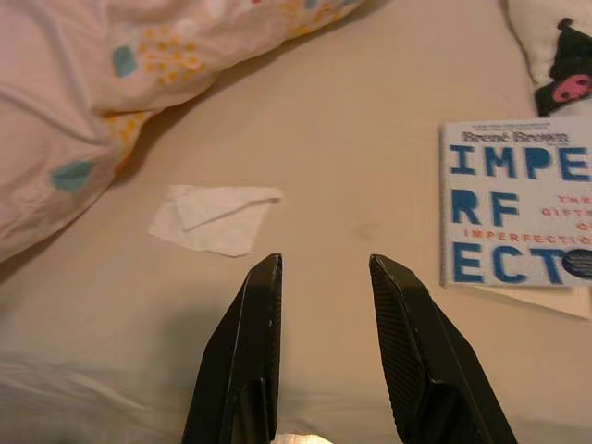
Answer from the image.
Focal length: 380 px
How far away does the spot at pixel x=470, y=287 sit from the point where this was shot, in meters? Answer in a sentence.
I'd say 0.332 m.
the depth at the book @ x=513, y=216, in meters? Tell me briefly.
About 0.339 m.
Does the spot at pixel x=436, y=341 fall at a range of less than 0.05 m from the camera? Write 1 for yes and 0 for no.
0
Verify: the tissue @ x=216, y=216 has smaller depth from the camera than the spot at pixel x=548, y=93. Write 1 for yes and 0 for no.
1
